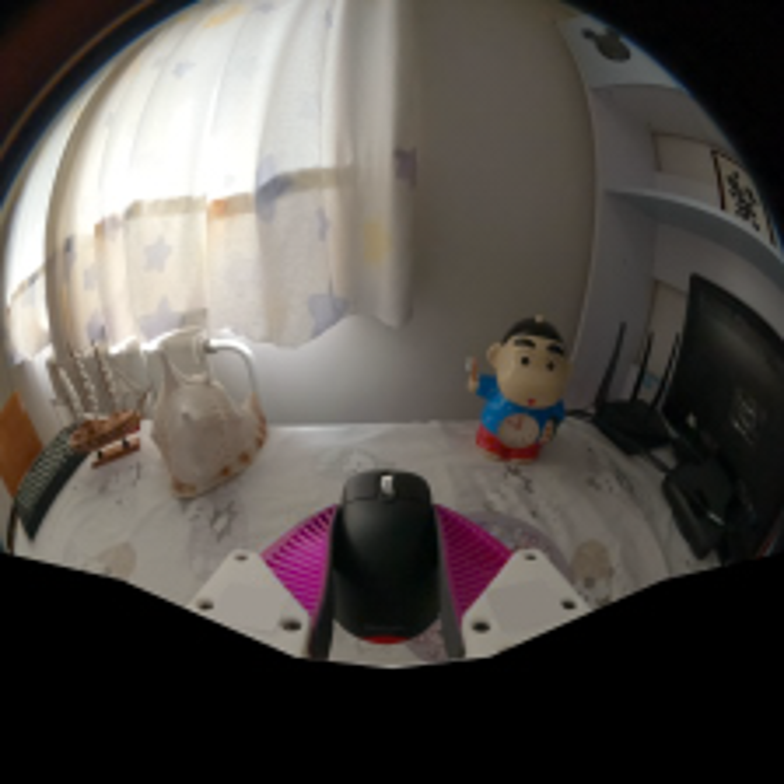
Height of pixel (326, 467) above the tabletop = 0.0 in
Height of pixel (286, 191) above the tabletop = 15.6 in
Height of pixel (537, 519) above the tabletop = 0.0 in
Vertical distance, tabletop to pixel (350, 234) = 12.0 in
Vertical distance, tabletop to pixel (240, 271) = 9.9 in
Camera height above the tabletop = 13.0 in
